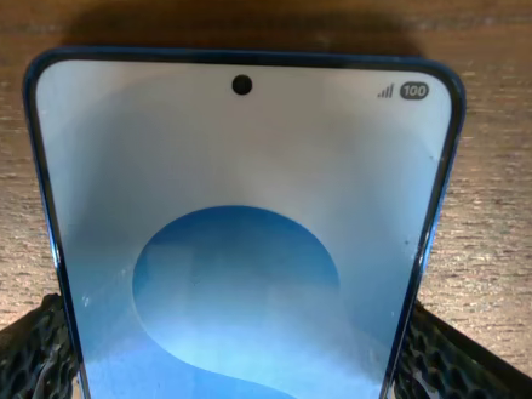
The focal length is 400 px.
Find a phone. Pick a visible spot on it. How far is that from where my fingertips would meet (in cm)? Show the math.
Where the fingertips would meet: pixel (240, 320), depth ≈ 9.5 cm
Phone: pixel (245, 167), depth ≈ 6.7 cm
Ahead = object depth − fingertip depth = 6.7 − 9.5 = -2.8 cm
Right of the fingertips ≈ 0.1 cm
Down from the fingertips ≈ -3.6 cm
Straight-line distance = √(ahead² + right² + down²) = √((-2.8)² + 0.1² + (-3.6)²) = 4.6 cm
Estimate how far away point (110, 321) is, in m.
0.08
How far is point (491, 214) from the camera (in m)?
0.09
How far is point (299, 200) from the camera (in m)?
0.07
